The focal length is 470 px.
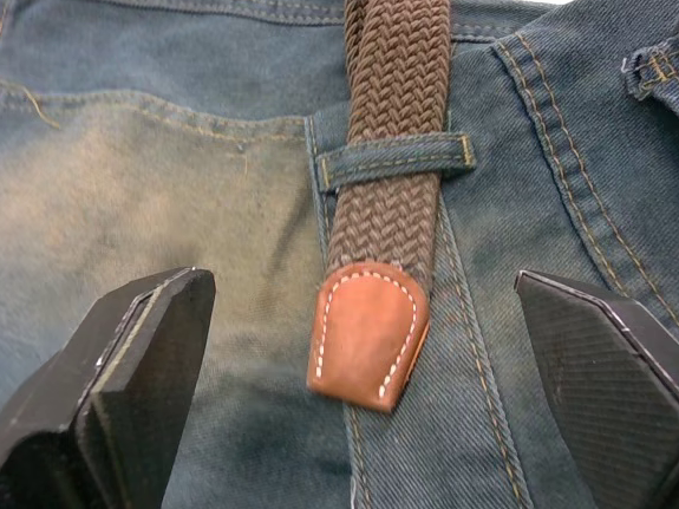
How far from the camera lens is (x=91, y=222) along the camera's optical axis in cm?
12.8

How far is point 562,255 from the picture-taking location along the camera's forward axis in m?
0.114

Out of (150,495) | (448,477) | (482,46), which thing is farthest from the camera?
(482,46)

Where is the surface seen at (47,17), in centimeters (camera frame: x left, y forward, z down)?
(10.0, 15.9, -8.1)

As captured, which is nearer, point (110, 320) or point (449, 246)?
point (110, 320)

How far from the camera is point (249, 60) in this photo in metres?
0.149

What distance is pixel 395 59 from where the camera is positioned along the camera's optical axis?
0.127m

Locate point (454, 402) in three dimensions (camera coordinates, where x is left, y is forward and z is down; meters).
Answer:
(-0.025, 0.101, 0.032)

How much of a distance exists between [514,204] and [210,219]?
0.082 m

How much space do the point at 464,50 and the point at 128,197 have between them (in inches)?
4.20

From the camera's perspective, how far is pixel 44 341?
0.116 meters

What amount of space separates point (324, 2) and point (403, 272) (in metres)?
0.097

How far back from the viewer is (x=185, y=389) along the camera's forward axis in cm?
7.8

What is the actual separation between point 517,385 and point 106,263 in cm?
10.5

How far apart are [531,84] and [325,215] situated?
0.065 meters

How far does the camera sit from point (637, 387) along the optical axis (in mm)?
62

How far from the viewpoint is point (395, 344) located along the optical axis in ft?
0.347

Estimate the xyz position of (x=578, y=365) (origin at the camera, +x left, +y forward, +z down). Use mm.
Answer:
(-39, 75, 18)

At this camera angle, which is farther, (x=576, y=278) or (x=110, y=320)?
(x=576, y=278)

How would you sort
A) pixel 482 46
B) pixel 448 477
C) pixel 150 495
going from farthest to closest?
pixel 482 46
pixel 448 477
pixel 150 495

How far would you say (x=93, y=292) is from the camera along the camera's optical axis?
118mm

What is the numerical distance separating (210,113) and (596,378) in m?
0.123
